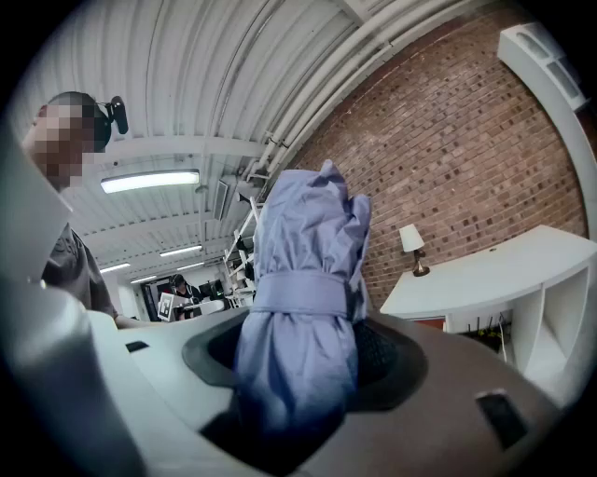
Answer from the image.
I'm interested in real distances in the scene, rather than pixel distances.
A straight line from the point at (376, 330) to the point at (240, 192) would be 8 feet long.
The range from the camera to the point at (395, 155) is 3 feet.
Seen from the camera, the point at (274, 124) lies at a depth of 5 feet.
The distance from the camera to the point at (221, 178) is 6 feet.
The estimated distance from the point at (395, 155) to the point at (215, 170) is 8 feet.
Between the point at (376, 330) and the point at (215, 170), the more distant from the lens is the point at (215, 170).
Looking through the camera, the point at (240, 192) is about 7 feet away.
